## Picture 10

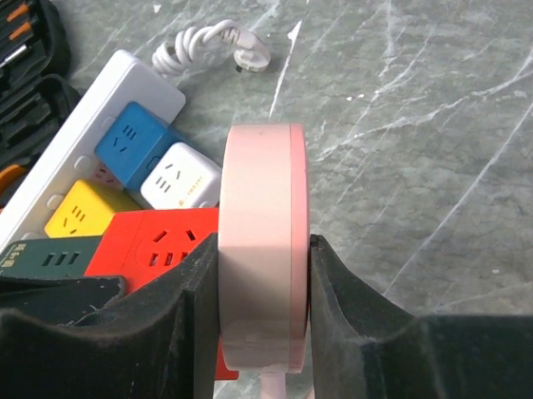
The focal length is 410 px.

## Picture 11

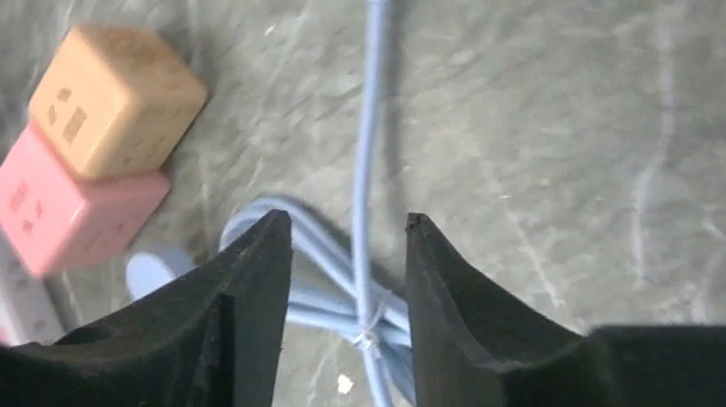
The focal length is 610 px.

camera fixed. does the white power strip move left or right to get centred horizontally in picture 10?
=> right
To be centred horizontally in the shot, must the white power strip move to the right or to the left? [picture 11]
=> right
